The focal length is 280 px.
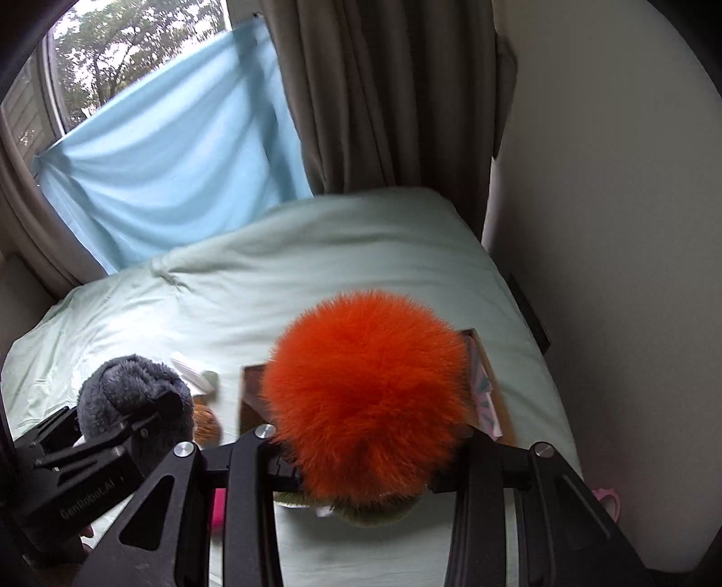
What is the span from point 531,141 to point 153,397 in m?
0.736

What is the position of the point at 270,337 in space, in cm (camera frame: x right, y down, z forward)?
(-16.9, 5.2, 48.6)

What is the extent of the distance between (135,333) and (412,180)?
0.889 m

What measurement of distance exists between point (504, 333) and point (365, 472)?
0.416m

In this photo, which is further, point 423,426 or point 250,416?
point 250,416

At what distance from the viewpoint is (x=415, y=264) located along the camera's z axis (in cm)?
53.3

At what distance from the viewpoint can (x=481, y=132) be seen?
0.573 meters

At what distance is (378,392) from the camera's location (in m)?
0.071

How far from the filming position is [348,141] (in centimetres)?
58.8

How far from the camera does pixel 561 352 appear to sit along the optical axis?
0.523 metres

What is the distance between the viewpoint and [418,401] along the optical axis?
70 millimetres

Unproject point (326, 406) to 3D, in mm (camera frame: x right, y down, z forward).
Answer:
(-10, 26, 70)

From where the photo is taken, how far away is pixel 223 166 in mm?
769

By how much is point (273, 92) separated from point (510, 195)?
74.8 centimetres

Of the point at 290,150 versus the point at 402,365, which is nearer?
the point at 402,365

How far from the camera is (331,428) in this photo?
6.7 centimetres

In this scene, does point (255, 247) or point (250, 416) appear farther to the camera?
point (255, 247)
